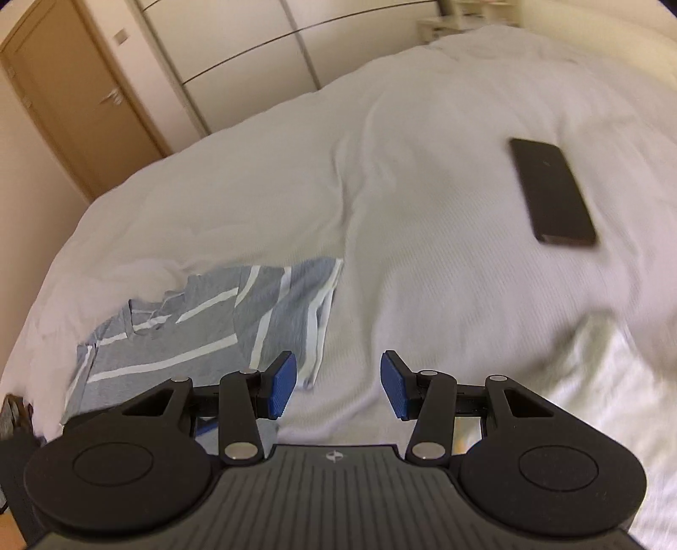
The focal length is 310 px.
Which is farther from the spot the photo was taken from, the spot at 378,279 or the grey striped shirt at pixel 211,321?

The more distant is the grey striped shirt at pixel 211,321.

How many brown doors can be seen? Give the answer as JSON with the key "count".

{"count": 1}

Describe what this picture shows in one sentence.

A black gripper with blue fingertips is held over a pale bed in a room, with a striped garment and a dark phone lying on the covers.

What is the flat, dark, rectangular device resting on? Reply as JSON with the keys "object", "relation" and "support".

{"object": "dark phone", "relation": "on", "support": "bed"}

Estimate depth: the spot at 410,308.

27.0 centimeters or so.

